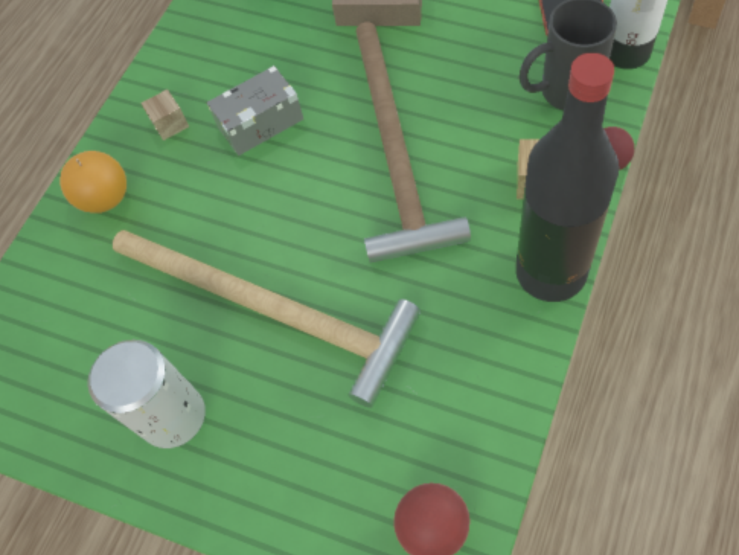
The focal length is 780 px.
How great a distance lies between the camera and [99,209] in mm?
880

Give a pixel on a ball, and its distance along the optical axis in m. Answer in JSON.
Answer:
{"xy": [431, 522], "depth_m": 0.643}

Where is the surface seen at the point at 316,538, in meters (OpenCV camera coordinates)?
(-0.048, 0.239, 0.713)

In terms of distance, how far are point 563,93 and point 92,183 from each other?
1.723 feet

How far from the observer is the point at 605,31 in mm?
854

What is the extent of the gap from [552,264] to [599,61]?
226 millimetres

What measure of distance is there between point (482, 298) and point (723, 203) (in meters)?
1.212

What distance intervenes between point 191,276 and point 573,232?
39.8 centimetres

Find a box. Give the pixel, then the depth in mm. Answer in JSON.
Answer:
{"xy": [378, 2], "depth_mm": 963}

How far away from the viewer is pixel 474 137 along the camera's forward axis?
2.950 feet

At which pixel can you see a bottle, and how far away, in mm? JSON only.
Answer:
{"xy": [569, 189], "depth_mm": 623}

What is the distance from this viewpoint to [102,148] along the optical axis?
951 millimetres

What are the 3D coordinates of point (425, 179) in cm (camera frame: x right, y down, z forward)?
(6.4, -11.0, 88.1)

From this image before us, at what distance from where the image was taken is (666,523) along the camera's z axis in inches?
57.63

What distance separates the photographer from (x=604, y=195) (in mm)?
632

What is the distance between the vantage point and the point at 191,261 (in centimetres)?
83.7

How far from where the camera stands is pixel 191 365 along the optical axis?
0.808 meters
